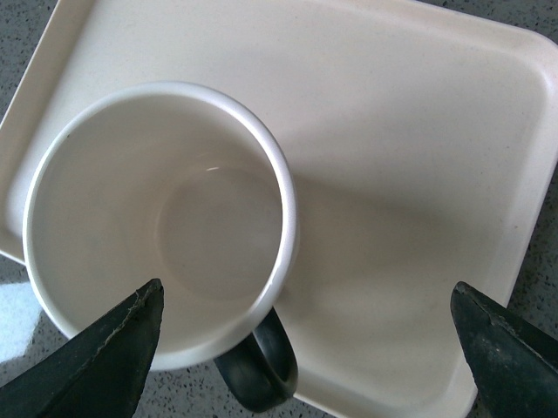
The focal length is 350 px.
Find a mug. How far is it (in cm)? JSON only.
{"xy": [200, 170], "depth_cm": 19.8}
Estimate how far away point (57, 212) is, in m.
0.123
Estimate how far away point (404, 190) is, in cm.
18.8
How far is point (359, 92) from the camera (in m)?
0.199
